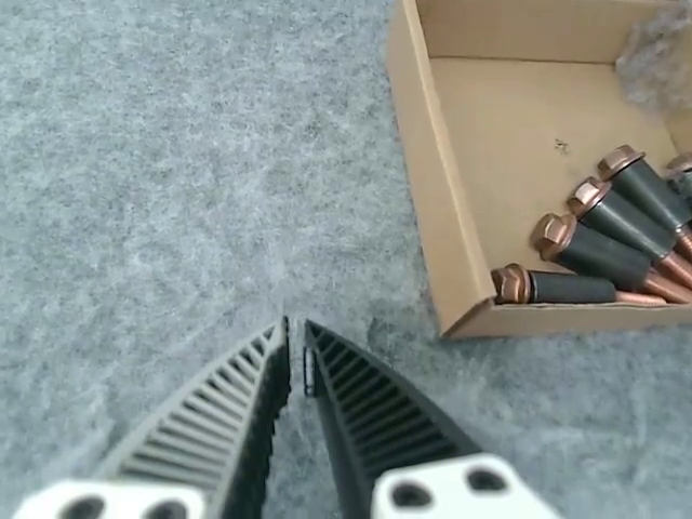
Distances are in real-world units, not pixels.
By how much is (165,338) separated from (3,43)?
0.548ft

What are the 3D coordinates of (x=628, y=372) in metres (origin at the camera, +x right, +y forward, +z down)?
(0.105, 0.180, 0.041)

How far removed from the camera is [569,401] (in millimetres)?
173

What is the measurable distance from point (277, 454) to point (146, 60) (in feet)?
0.600

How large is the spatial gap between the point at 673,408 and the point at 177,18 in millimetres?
271

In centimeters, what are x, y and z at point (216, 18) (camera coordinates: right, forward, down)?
(-6.3, 24.2, -12.0)

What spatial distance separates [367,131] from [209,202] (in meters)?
0.077

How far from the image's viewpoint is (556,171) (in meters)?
0.222

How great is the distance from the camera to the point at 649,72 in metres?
0.248

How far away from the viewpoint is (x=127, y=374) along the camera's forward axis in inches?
6.35

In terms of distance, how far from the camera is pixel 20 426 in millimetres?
151

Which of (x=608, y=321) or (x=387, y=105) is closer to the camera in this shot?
(x=608, y=321)

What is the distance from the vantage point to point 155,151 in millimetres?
203

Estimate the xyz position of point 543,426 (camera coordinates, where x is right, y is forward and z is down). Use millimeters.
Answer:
(68, 168, 56)

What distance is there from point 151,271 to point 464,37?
18.0cm

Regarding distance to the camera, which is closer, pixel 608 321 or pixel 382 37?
pixel 608 321

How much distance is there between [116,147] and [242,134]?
0.051 metres

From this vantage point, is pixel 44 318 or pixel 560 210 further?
pixel 560 210

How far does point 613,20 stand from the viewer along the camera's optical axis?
239mm

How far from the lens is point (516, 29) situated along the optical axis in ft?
0.774

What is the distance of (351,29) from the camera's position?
0.812 ft
